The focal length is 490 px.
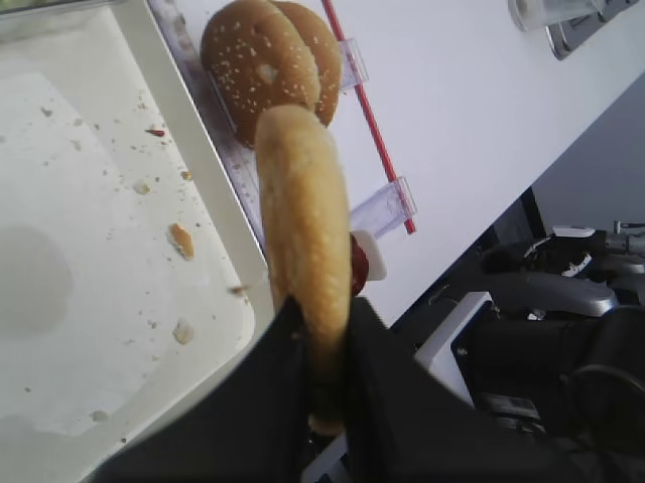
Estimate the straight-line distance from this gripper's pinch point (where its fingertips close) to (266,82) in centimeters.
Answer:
18.6

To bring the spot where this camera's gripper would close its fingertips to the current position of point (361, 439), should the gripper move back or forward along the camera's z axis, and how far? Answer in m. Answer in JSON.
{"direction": "back", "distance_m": 0.035}

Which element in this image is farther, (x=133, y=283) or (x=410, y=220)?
(x=410, y=220)

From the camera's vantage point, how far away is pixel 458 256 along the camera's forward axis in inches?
20.24

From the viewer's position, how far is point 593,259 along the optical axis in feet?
3.626

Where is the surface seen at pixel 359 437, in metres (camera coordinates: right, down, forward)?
(0.006, 0.040, 0.090)

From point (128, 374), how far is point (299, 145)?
21.6 cm

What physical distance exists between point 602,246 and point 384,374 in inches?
45.95

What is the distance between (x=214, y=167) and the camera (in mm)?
301

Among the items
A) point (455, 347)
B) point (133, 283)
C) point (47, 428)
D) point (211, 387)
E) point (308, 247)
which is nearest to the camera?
point (308, 247)

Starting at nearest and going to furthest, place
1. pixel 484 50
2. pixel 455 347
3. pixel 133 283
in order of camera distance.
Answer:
pixel 133 283
pixel 455 347
pixel 484 50

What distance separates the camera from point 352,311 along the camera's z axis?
107 millimetres

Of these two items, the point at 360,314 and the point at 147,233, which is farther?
the point at 147,233

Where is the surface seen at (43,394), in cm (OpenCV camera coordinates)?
(-13.6, 8.6, 24.2)

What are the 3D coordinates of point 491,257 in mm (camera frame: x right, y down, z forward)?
(436, 102, 1289)

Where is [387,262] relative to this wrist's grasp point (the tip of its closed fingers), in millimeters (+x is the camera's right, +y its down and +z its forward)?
(55, 11, 314)

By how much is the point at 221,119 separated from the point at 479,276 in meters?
1.041

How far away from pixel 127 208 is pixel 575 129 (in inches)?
28.82

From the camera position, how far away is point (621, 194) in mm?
1960

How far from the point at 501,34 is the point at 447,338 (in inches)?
16.37

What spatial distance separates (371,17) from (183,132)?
0.246 meters

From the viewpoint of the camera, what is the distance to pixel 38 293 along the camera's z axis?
0.803ft

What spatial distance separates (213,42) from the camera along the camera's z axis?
28.6 centimetres

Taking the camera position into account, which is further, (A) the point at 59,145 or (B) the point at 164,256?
(B) the point at 164,256

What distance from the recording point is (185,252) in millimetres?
300

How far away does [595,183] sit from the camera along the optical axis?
2011mm

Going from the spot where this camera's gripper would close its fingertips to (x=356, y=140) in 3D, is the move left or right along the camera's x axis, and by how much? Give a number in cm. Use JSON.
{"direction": "right", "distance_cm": 2.7}
